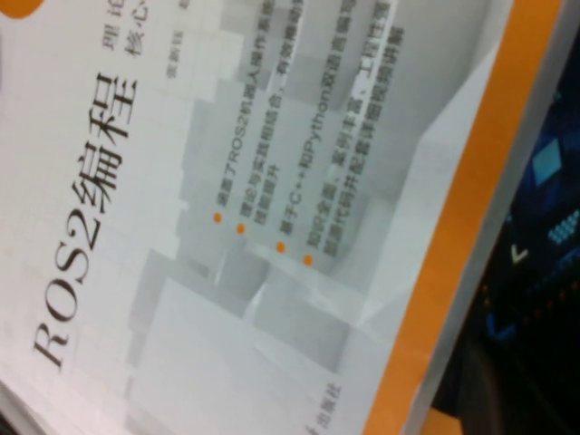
| depth to point (478, 374) | 107 mm |
| measured depth of point (506, 384) | 93 mm |
| lens-to-point (500, 265) distance | 125 mm |
| point (484, 381) depth from viewpoint | 102 mm |
| depth of point (576, 144) | 116 mm |
